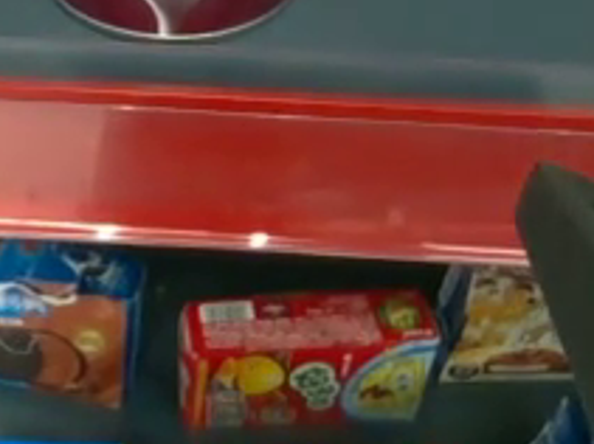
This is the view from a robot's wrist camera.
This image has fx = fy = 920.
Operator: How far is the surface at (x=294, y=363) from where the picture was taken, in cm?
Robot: 56.0 centimetres
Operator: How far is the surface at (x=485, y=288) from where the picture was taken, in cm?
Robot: 59.5 centimetres
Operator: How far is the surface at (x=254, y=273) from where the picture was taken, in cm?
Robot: 58.9 centimetres
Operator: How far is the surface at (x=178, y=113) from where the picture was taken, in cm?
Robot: 21.5 centimetres
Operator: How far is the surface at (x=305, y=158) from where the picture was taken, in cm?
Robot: 22.4 centimetres
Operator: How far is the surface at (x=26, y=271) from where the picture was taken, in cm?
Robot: 53.3 centimetres
